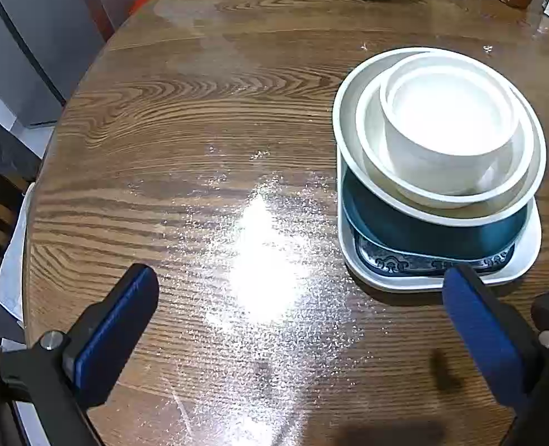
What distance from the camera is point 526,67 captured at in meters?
0.275

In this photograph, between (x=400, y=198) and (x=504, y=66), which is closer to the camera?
(x=400, y=198)

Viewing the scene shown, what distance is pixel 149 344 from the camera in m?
0.226

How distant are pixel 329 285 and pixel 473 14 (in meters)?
0.380

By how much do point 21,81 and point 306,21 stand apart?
146.3cm

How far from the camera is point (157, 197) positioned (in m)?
0.272

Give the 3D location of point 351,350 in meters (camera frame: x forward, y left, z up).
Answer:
(0.208, -0.047, -0.084)

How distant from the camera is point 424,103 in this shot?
7.27 inches

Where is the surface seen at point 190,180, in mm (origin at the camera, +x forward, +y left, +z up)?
(273, 69, 33)

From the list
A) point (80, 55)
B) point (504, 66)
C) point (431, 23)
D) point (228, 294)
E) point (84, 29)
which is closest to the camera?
point (228, 294)

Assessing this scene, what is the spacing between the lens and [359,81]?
208 millimetres

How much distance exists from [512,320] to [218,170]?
0.782ft

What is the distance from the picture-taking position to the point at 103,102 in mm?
330

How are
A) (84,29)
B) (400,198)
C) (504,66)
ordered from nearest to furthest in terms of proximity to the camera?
1. (400,198)
2. (504,66)
3. (84,29)

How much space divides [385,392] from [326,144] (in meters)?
0.192

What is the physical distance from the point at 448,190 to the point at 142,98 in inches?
11.87

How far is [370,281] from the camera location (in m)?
0.206

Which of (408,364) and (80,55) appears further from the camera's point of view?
(80,55)

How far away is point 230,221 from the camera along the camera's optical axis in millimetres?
255

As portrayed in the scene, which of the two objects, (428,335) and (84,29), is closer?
(428,335)

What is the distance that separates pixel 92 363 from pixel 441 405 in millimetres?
205

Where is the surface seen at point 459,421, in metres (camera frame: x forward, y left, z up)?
(0.175, -0.116, -0.138)

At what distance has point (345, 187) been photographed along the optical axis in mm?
215
